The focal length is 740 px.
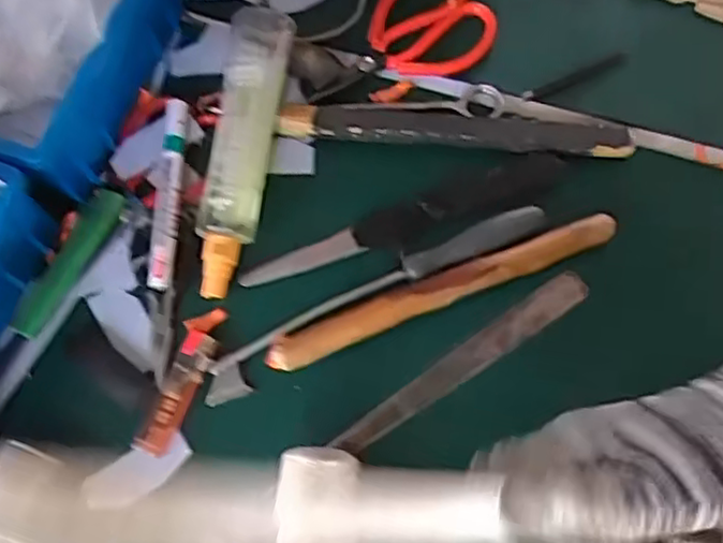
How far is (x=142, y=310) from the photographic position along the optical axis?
516mm

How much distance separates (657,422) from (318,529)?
13.6 centimetres

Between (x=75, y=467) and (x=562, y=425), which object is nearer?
(x=562, y=425)

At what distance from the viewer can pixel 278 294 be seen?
20.50 inches

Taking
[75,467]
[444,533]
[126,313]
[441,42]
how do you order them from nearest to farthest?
[444,533], [75,467], [126,313], [441,42]

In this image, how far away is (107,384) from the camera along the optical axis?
49.5 cm

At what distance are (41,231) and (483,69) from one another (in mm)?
347

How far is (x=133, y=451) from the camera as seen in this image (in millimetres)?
473

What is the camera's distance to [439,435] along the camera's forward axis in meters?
0.622

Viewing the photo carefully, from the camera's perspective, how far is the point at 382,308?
0.496 m

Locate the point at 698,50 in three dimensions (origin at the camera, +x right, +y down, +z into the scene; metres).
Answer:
(0.262, -0.171, 0.572)

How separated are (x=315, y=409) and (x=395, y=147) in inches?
7.89

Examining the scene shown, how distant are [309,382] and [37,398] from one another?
7.20 inches

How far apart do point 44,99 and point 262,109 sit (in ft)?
0.500

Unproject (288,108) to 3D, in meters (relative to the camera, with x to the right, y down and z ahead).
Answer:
(-0.056, -0.125, 0.565)

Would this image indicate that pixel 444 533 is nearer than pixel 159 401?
Yes

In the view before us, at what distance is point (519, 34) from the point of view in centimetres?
58.3

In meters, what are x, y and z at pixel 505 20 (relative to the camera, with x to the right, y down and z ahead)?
(0.115, -0.199, 0.587)

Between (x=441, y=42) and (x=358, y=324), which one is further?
(x=441, y=42)

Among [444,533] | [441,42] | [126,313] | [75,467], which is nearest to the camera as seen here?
[444,533]

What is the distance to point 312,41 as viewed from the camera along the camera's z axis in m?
0.575

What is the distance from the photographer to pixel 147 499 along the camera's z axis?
1.518ft

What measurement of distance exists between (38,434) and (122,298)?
4.10 inches
